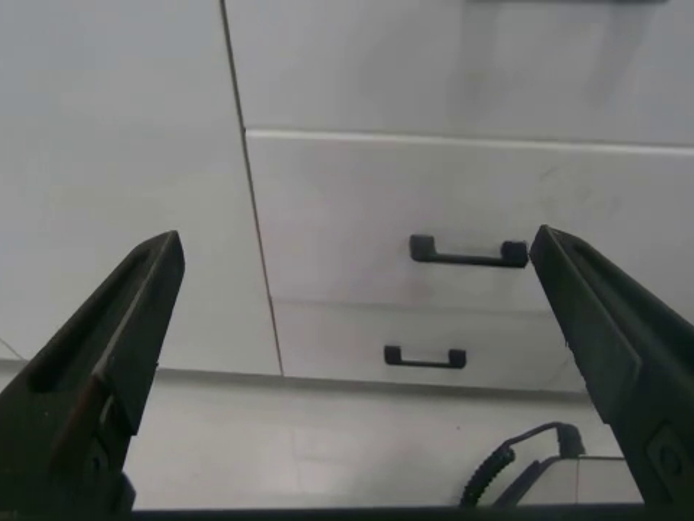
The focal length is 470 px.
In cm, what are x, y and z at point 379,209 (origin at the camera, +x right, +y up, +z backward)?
(2.7, 4.3, -39.8)

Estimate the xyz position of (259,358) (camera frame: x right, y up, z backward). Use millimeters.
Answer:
(-114, -127, -603)

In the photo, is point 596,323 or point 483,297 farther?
point 483,297

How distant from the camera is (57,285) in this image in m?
0.489

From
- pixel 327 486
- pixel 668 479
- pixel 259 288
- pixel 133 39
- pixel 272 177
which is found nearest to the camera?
pixel 668 479

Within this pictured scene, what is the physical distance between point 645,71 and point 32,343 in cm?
70.0

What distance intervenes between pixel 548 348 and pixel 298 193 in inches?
14.84

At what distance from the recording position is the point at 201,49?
0.293 metres

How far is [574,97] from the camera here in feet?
1.048

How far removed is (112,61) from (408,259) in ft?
0.946

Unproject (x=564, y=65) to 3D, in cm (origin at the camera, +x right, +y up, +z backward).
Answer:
(13.6, 12.2, -30.2)

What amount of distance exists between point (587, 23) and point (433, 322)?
33.0 cm

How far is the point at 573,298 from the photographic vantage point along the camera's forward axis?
0.112m

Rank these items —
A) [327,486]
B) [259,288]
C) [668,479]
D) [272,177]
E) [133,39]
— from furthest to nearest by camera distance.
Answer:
1. [327,486]
2. [259,288]
3. [272,177]
4. [133,39]
5. [668,479]

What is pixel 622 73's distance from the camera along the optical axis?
306 millimetres

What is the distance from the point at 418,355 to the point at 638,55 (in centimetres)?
39.6

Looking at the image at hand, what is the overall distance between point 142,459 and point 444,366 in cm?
45.2

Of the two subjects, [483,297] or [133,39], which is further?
[483,297]

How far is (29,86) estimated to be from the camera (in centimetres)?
31.0

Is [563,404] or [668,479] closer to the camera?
[668,479]

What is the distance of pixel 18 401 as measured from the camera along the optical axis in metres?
0.073

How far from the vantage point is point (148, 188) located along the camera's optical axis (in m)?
0.384

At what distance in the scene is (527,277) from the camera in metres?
0.467
